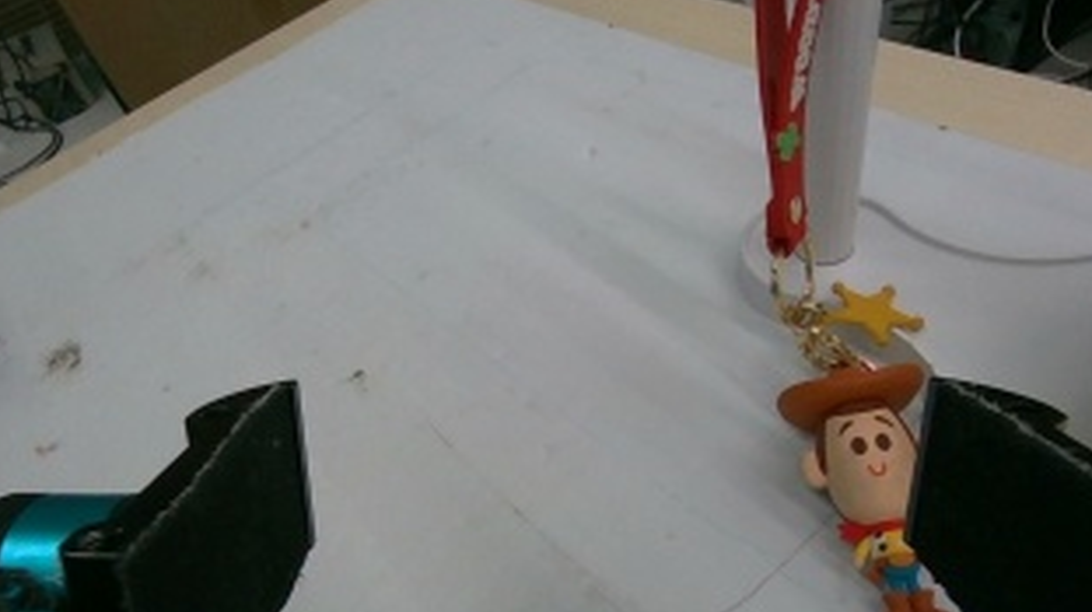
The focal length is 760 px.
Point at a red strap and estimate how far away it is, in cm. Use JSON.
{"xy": [782, 36], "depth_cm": 18.3}
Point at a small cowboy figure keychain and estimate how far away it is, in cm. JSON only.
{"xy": [845, 407], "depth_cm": 21.1}
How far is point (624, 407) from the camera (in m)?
0.258
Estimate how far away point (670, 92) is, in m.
0.374
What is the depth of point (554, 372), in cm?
27.5
